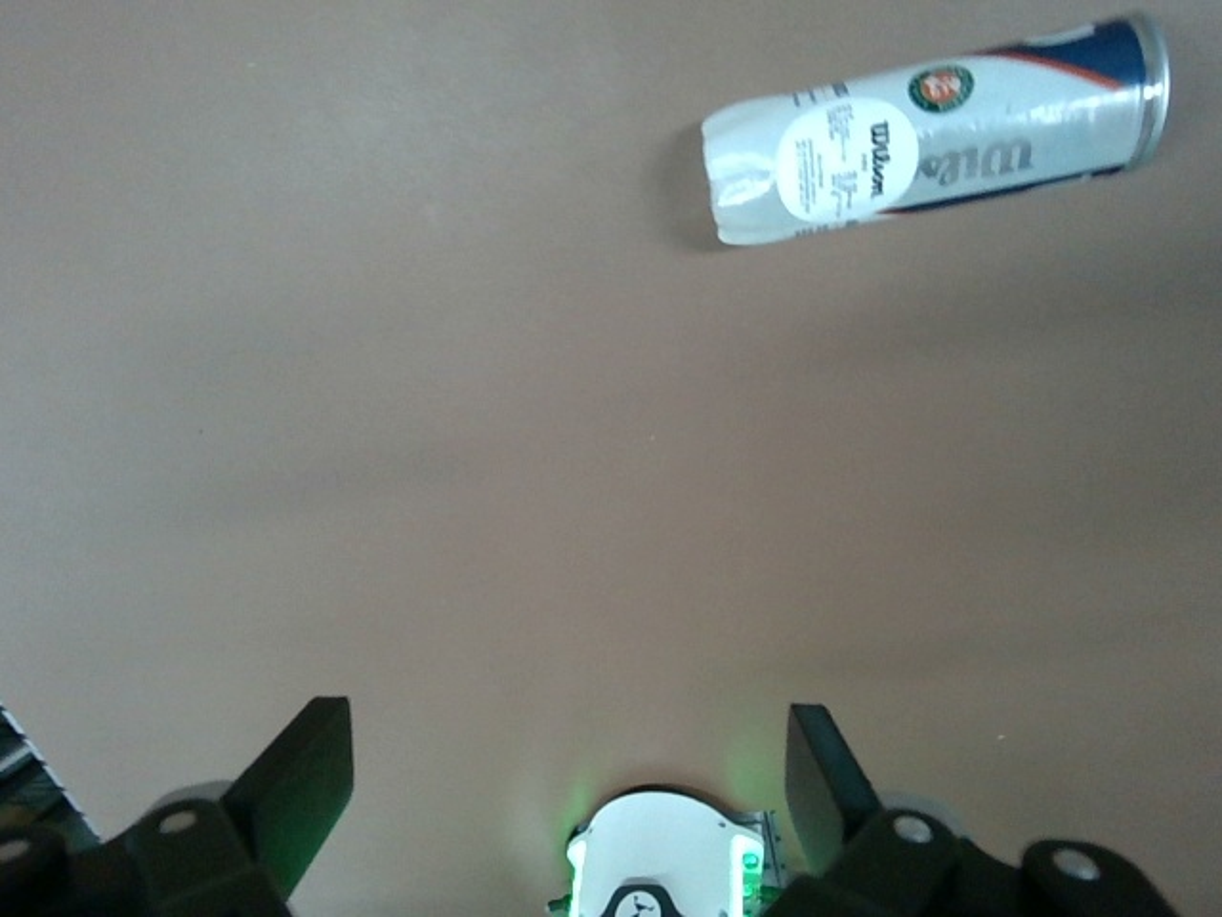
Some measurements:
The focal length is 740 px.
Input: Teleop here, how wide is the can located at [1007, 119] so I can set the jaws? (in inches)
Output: 2.8in.
